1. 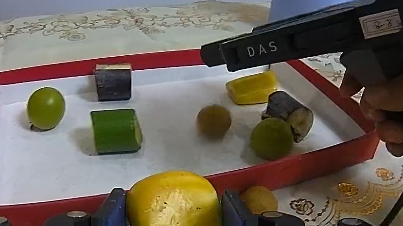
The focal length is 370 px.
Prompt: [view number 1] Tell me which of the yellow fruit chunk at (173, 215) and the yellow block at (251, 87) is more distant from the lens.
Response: The yellow block.

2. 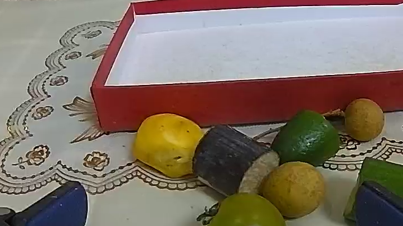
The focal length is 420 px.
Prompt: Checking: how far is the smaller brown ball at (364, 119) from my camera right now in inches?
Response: Approximately 9.7 inches.

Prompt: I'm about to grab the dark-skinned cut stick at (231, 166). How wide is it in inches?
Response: Approximately 1.5 inches.

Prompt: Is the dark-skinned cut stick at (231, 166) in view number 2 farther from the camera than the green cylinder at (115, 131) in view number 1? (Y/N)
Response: N.

